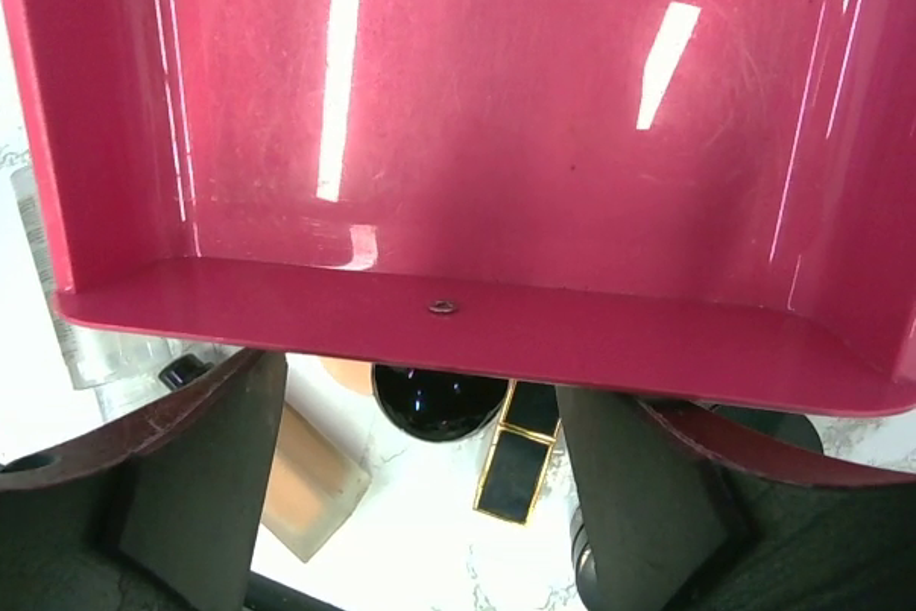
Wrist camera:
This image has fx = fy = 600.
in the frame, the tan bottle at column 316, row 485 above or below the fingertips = below
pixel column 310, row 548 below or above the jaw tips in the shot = below
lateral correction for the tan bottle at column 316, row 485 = left
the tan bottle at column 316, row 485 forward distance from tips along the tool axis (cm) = 0.6
